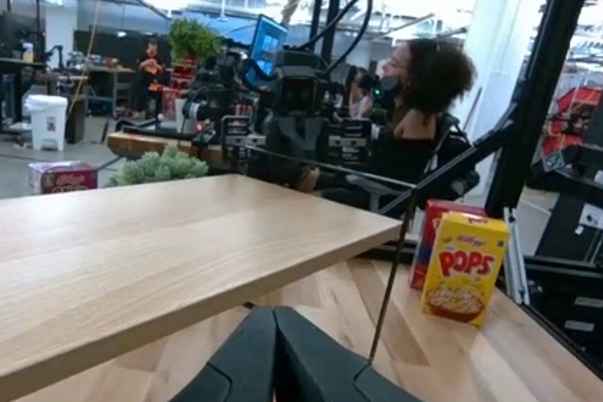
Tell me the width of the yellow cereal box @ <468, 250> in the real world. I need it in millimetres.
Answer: 79 millimeters
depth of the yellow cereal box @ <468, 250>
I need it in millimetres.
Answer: 555 millimeters
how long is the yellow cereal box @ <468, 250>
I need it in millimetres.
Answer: 128 millimeters
